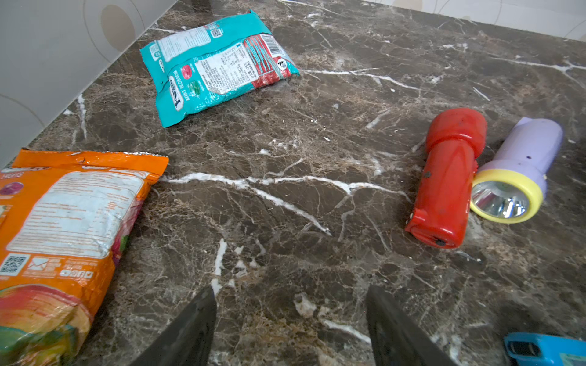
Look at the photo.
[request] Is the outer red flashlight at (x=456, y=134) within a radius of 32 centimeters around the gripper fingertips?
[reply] Yes.
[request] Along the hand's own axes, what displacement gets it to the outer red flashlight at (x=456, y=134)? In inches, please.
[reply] right by 5.8, up by 1.6, forward by 4.7
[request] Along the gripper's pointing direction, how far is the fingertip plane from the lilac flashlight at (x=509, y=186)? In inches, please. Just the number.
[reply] 3.2
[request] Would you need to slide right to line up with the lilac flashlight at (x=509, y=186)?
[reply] Yes.
